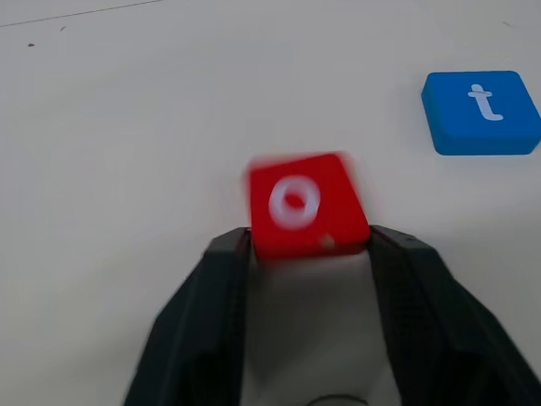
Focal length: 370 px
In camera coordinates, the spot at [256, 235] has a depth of 3.8 inches.
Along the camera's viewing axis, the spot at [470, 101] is 5.4 inches out.
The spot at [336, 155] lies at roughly 4.5 inches from the camera.
